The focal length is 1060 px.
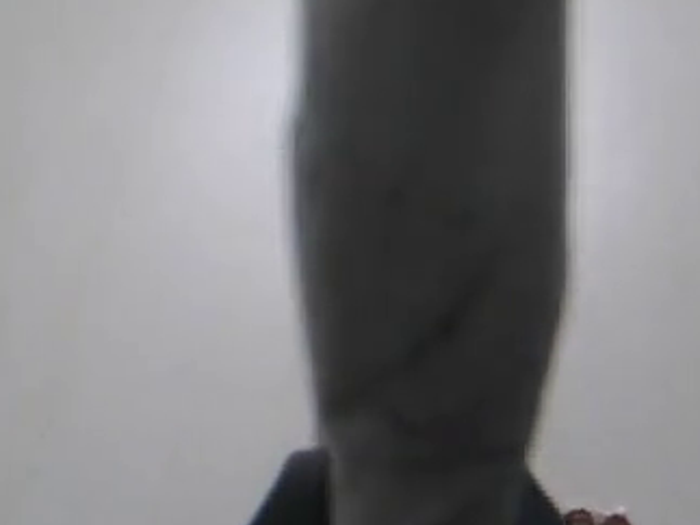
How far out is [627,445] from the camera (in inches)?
12.04

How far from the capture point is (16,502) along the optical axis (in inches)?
10.26

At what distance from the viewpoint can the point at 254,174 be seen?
1.128 ft

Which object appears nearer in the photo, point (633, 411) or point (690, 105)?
point (633, 411)

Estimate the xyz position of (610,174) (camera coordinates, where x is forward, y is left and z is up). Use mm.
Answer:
(379, -93, 32)

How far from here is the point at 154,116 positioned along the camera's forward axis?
35.2 cm

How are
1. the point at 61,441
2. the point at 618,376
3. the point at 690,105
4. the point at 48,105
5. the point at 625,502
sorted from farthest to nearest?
the point at 690,105, the point at 48,105, the point at 618,376, the point at 625,502, the point at 61,441

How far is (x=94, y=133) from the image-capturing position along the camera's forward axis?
342 millimetres

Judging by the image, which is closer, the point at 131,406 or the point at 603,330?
the point at 131,406

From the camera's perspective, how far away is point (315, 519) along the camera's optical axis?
0.099 m

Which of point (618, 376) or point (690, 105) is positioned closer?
point (618, 376)

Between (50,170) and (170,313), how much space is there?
6.4 cm

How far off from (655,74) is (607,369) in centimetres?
15.4

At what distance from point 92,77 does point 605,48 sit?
0.665ft

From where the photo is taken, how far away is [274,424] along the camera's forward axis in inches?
11.32

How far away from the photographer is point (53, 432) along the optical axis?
0.898 ft

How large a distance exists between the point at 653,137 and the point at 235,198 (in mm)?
164

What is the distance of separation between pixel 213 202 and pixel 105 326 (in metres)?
0.057

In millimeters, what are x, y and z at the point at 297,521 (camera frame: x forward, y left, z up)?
(98, 5, -24)

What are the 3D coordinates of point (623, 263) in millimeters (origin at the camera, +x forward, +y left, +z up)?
(352, -91, 0)

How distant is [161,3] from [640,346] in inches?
8.17

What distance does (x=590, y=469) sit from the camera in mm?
299

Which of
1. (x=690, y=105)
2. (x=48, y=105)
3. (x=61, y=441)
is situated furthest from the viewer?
(x=690, y=105)
